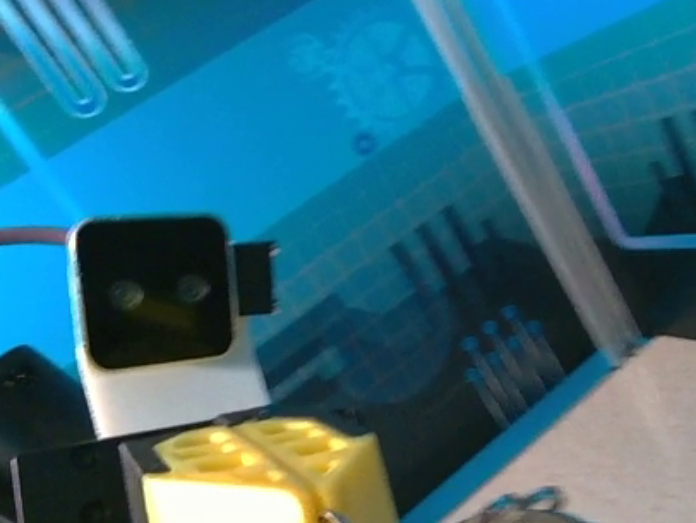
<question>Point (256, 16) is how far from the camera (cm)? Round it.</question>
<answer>From the viewpoint of this photo, point (256, 16) is 81 centimeters away.</answer>
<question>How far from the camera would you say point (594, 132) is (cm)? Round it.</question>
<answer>In this image, the depth of point (594, 132) is roughly 79 centimeters.</answer>
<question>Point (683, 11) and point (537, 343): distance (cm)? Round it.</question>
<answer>The actual distance between point (683, 11) and point (537, 343) is close to 47 centimeters.</answer>
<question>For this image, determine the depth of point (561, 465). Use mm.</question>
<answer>Point (561, 465) sits 761 millimeters from the camera.</answer>
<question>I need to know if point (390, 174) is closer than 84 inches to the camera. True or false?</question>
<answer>True</answer>
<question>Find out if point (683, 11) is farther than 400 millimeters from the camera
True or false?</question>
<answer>True</answer>
